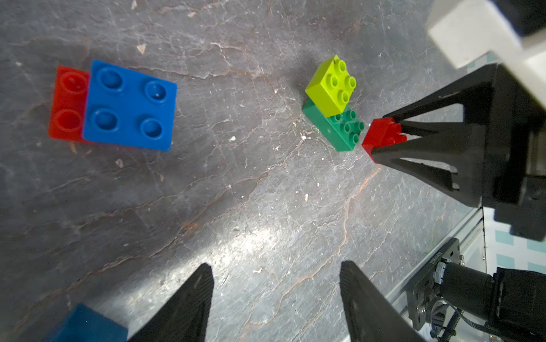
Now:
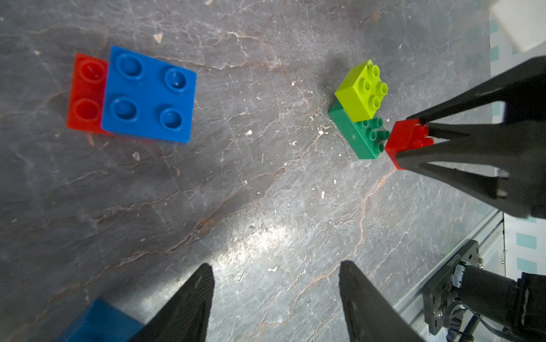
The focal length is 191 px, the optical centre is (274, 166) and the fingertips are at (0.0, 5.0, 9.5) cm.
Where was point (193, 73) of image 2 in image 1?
[173, 85]
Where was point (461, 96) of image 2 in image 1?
[427, 98]
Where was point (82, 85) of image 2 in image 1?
[63, 96]
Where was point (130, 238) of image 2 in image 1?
[113, 243]
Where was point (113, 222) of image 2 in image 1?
[95, 228]
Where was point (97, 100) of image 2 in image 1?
[79, 110]
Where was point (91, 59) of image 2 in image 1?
[73, 71]
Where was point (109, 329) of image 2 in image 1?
[92, 334]
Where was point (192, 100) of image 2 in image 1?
[173, 110]
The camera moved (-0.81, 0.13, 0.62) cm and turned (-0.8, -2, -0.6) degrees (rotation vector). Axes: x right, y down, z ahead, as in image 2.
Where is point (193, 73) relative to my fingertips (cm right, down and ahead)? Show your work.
In image 1: (173, 85)
Lens distortion: small
Without the rotation = (173, 85) rotated by (0.8, 2, 0.6) degrees = (182, 82)
Shift in x = 182 − 193 = -11 px
Pixels from centre = 182 − 274 = -92 px
Depth = (focal length × move right − pixels from centre × move ahead) ÷ shift = (191 × (-0.81) − (-92) × 0.62) ÷ (-11) = (-154.71 − (-57.04)) ÷ (-11) = -97.67 ÷ (-11) = 8.9 cm
Right of the camera ≈ -3.8 cm
Down from the camera ≈ -4.0 cm
From the fingertips = (right, down, depth) − fingertips = (-3.8, -4.0, 8.9) − (0.0, 5.0, 9.5) = (-3.8, -9.0, -0.6) cm
Would the fingertips close on that exact spot? no
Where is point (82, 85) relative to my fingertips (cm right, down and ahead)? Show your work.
In image 1: (63, 96)
Lens distortion: small
Without the rotation = (63, 96) rotated by (0.8, 2, 0.6) degrees = (77, 93)
Shift in y = 93 − 85 = 8 px, too small to triangulate
Depth ≈ 8.3 cm
Right of the camera ≈ -8.4 cm
Down from the camera ≈ -3.3 cm
From the fingertips = (right, down, depth) − fingertips = (-8.4, -3.3, 8.3) − (0.0, 5.0, 9.5) = (-8.4, -8.3, -1.2) cm
Would the fingertips close on that exact spot? no
